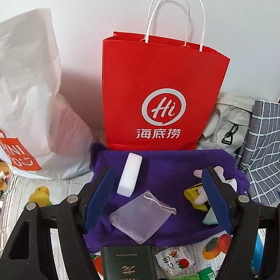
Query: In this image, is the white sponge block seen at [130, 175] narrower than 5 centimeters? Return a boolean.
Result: True
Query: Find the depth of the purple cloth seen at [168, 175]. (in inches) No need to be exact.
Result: I'd estimate 14 inches.
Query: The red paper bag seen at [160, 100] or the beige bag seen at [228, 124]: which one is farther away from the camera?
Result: The beige bag is farther.
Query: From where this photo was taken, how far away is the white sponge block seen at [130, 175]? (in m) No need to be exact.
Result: Close to 0.28 meters.
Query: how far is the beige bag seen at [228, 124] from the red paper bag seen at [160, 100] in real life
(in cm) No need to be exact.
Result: It's about 22 centimeters.
